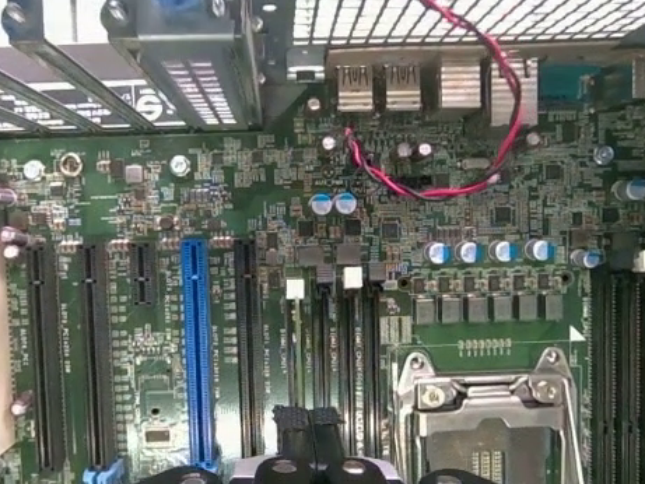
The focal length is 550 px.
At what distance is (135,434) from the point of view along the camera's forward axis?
21.9 centimetres

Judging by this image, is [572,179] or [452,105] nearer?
[452,105]

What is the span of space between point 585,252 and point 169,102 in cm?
17.0

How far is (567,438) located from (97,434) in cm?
19.2

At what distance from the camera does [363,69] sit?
8.09 inches

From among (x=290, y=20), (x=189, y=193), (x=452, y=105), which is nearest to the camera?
(x=290, y=20)

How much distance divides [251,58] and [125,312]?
0.418 ft

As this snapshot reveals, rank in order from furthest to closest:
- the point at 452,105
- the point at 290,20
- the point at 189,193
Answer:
1. the point at 189,193
2. the point at 452,105
3. the point at 290,20

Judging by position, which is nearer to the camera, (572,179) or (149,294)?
(149,294)

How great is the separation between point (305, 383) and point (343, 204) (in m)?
0.074

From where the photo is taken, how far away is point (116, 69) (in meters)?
0.136

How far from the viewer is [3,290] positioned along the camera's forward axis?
21.0 cm

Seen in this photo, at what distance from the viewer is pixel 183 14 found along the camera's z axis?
11.0 cm

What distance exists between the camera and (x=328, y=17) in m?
0.160

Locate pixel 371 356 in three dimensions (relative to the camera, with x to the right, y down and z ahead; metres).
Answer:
(0.019, 0.046, 0.225)

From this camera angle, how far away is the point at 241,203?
0.221 meters

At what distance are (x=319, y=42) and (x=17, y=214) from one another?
13.6 cm

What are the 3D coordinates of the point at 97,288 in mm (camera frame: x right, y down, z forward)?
(-88, 18, 210)

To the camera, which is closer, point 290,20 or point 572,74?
point 290,20

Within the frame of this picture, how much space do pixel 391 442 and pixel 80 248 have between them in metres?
0.146

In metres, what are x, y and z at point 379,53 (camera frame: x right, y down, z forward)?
(0.019, -0.064, 0.191)

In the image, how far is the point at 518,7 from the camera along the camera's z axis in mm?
161

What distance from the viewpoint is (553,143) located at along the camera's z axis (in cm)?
23.1
